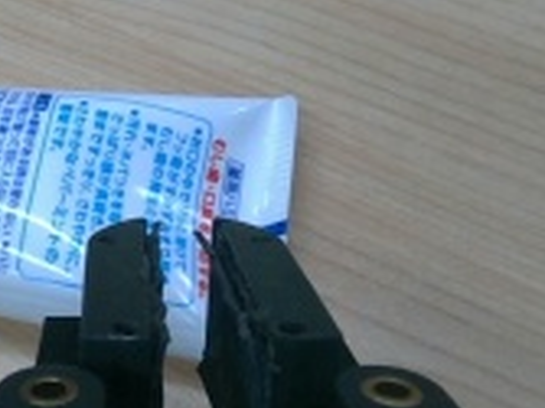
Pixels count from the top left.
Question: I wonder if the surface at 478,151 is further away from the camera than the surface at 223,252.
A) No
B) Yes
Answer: B

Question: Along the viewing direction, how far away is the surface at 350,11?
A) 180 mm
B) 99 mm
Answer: A

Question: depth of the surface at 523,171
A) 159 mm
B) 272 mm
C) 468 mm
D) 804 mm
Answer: A

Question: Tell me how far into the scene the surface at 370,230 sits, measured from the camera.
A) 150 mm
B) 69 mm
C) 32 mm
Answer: A

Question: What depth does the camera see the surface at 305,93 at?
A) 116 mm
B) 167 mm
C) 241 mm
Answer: B

